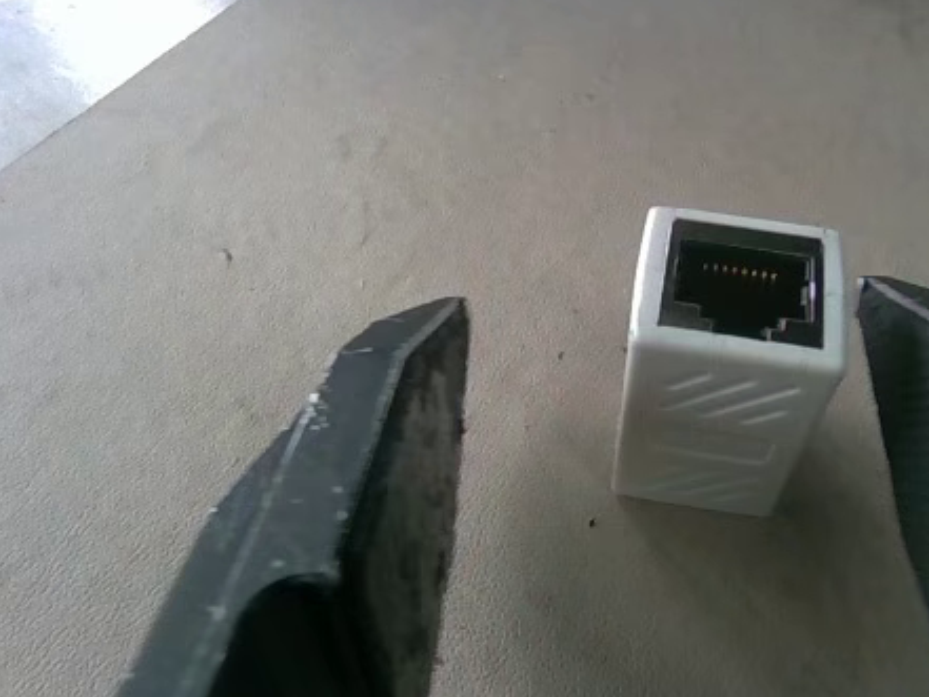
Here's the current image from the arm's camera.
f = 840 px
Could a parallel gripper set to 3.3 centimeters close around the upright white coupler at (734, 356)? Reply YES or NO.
YES
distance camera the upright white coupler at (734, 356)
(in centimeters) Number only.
7.8
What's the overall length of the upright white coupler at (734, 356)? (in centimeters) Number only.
3.6
